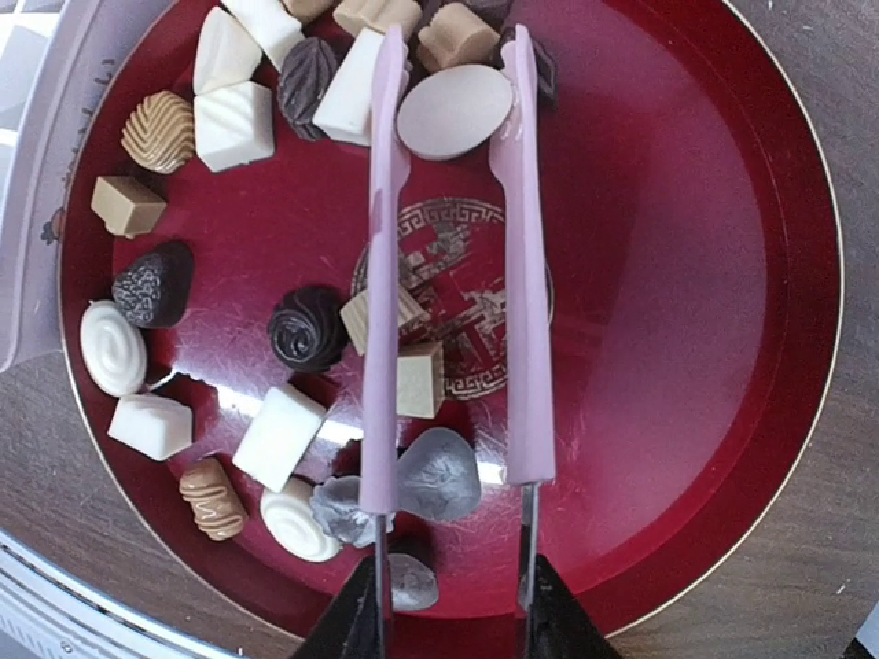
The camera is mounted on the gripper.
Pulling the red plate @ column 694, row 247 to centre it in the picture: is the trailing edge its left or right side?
right
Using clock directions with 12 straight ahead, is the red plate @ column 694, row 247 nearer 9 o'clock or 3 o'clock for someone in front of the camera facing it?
9 o'clock
